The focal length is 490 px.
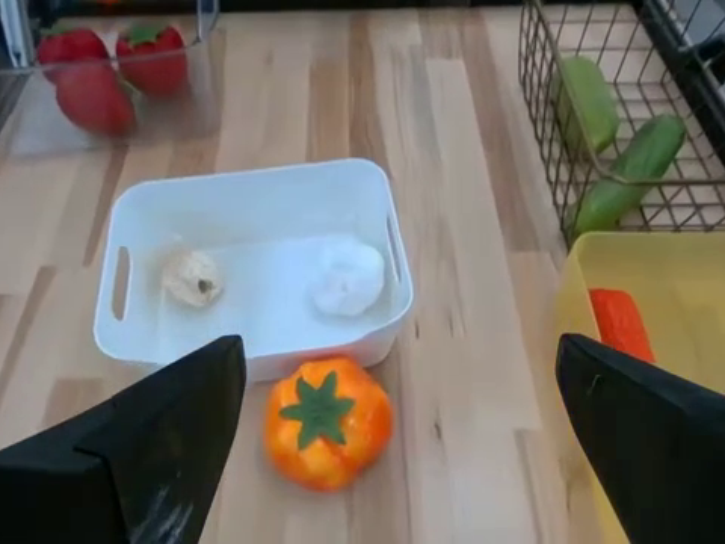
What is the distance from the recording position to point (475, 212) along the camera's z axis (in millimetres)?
441

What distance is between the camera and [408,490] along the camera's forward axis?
31.7 cm

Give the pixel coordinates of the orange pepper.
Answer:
(328,420)

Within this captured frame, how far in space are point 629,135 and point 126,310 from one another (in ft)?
1.613

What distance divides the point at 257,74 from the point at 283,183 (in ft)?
0.764

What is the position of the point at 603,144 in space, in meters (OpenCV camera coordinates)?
(0.218, -0.116, 0.443)

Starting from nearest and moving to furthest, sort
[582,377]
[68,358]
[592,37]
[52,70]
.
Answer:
[582,377] → [68,358] → [52,70] → [592,37]

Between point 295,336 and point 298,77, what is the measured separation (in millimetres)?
317

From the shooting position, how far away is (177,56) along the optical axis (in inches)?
17.08

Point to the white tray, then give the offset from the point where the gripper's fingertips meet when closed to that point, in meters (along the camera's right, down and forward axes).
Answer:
(243, 189), offset (-0.103, -0.084, 0.274)

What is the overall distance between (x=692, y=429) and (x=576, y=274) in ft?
0.940

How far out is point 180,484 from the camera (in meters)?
0.076

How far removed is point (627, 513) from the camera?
0.274 ft

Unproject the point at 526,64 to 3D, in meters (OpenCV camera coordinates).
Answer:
(0.185, -0.235, 0.553)

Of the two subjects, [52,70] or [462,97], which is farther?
[462,97]

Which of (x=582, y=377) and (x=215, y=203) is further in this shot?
(x=215, y=203)

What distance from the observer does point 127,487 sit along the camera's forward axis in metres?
0.062

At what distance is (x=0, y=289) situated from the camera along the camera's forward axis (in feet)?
1.299

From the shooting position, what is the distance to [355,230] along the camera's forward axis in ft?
1.378
